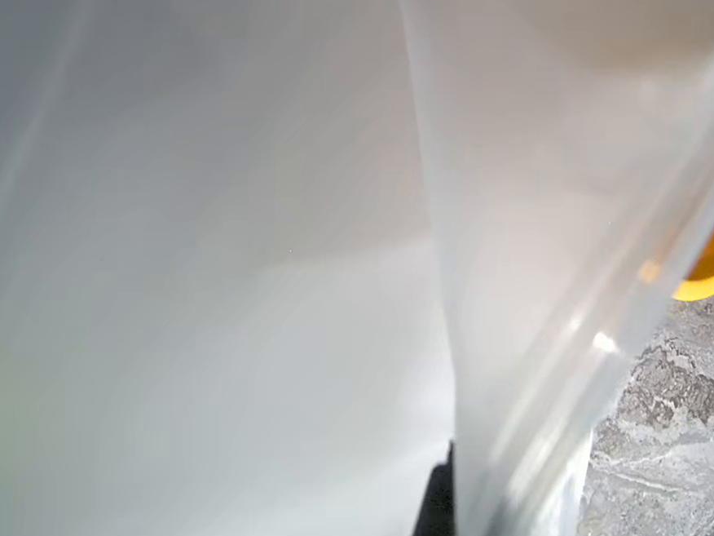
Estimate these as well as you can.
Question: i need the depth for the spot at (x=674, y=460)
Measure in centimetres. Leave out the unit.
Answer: 31.4

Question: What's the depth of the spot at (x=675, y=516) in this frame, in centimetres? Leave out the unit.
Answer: 32.0

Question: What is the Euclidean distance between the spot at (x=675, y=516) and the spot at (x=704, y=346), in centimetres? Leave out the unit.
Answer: 9.7

